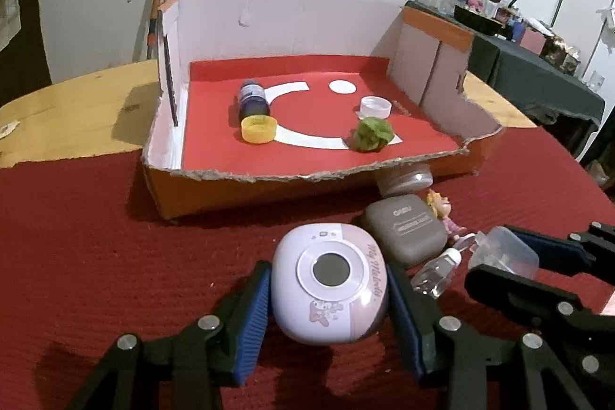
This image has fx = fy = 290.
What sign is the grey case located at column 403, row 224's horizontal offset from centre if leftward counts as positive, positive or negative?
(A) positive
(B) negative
B
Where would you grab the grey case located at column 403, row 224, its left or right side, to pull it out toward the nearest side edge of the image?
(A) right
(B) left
A
